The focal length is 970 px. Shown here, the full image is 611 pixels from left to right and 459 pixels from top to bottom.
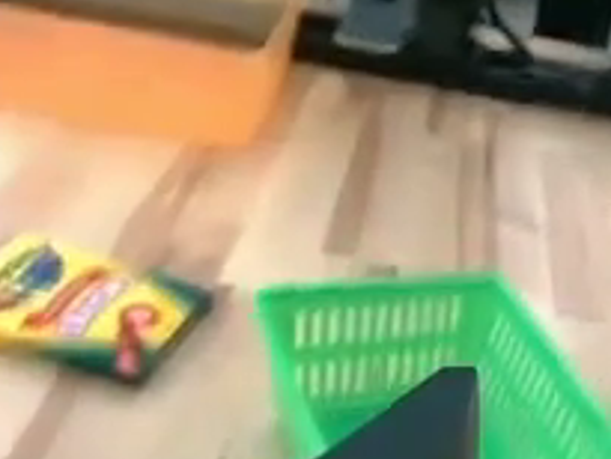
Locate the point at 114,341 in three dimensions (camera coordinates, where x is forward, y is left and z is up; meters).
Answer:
(0.416, 0.073, -0.045)

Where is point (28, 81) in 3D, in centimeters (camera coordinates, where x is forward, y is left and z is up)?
(61.3, 15.4, 8.5)

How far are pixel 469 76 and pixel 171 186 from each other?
0.909 ft

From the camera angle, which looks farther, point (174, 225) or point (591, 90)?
point (591, 90)

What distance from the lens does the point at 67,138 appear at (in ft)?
1.891

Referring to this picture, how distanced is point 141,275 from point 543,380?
18.8 centimetres

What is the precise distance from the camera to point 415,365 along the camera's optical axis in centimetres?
41.8

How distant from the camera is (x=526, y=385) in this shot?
0.387m

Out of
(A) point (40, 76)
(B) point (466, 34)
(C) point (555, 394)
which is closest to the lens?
(C) point (555, 394)

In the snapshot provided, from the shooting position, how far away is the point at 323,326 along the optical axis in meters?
0.407

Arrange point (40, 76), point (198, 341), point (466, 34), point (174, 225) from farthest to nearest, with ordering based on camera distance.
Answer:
1. point (466, 34)
2. point (40, 76)
3. point (174, 225)
4. point (198, 341)

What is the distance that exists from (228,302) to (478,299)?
0.377 feet

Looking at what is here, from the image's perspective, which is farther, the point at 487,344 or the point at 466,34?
the point at 466,34

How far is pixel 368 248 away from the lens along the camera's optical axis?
1.682 ft

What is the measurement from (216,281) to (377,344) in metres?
0.096

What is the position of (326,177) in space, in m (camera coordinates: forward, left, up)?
(0.569, -0.014, 0.030)

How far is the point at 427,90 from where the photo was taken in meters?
0.701

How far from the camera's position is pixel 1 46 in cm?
60.7

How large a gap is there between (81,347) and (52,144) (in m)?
0.193

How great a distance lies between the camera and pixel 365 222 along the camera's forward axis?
0.533 meters

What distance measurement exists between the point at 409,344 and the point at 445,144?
0.237 metres

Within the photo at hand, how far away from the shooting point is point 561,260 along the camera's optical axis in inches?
20.39

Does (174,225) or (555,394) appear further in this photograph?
(174,225)
